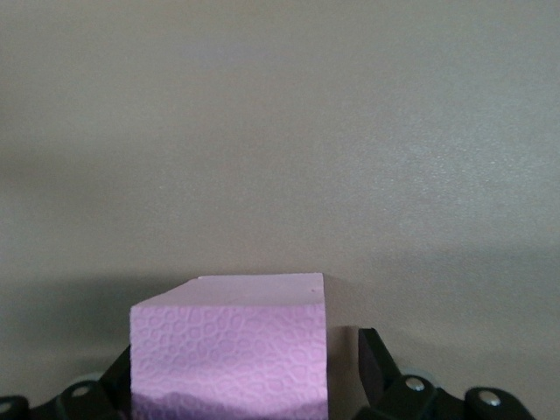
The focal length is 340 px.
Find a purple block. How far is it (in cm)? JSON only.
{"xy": [228, 346], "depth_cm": 9.9}
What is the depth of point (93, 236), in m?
0.18
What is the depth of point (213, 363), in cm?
9.9
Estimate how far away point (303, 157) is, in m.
0.17
